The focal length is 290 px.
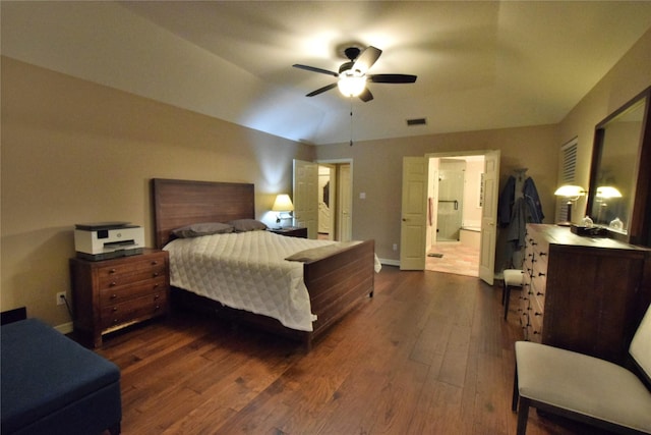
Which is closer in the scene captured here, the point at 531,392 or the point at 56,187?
the point at 531,392

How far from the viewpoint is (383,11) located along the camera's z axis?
2340mm

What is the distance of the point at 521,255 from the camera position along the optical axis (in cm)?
434

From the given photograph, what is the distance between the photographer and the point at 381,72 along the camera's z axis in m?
3.56

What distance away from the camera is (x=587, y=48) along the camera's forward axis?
8.06 feet

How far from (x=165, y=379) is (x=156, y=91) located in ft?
9.60

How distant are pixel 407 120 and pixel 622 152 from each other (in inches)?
127

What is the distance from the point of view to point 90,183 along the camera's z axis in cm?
286

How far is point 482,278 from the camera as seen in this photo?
184 inches

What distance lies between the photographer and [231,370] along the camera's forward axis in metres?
2.24

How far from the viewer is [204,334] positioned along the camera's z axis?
2.80 m

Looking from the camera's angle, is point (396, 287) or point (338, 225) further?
point (338, 225)

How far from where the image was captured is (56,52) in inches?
97.1

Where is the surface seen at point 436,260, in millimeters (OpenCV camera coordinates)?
(2349, 901, 6129)

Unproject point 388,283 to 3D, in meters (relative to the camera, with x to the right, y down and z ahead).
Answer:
(0.96, 1.01, 4.45)

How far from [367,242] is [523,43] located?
2.52 meters

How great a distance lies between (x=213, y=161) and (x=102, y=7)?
201 centimetres

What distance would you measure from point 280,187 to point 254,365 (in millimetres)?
3556

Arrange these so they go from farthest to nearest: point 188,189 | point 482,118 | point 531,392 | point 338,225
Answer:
point 338,225, point 482,118, point 188,189, point 531,392

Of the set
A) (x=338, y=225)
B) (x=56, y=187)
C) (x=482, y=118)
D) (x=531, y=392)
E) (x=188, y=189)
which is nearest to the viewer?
(x=531, y=392)

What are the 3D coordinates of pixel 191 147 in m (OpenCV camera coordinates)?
(-1.76, -0.92, 3.83)

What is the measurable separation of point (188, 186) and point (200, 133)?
753mm

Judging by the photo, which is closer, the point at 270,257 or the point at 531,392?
the point at 531,392
